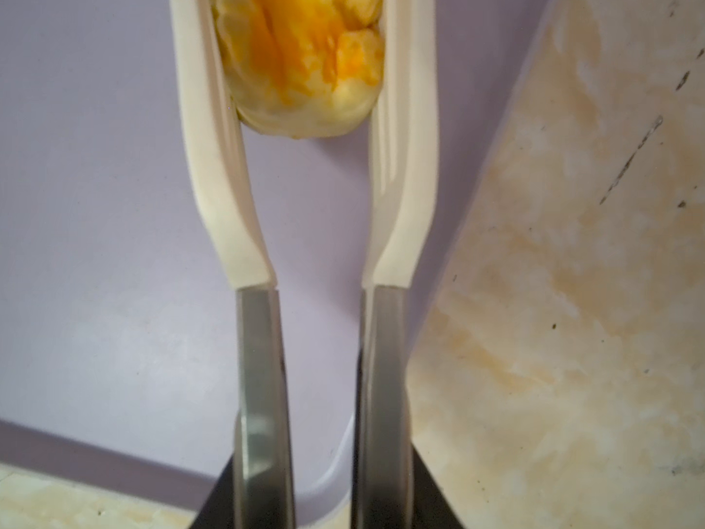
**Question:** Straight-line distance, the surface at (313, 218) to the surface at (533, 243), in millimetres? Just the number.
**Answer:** 101

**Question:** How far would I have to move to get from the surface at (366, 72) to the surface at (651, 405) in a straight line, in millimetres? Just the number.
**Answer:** 221

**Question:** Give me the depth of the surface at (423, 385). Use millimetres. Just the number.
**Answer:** 165

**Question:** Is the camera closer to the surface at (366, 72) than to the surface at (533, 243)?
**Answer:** Yes

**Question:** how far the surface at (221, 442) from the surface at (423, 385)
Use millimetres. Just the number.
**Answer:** 98

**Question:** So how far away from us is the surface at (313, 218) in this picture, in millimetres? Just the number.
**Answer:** 134

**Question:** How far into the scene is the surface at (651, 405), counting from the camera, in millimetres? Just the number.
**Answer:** 191

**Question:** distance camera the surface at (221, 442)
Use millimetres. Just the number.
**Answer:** 150

